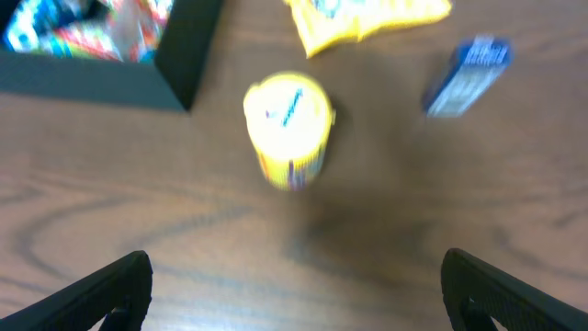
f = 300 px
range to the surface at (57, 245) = 25.4 cm
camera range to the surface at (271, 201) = 26.2 cm
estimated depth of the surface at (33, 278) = 24.5 cm
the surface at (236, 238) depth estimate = 25.2 cm
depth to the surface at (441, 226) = 25.1 cm
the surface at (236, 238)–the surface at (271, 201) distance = 4.3 cm
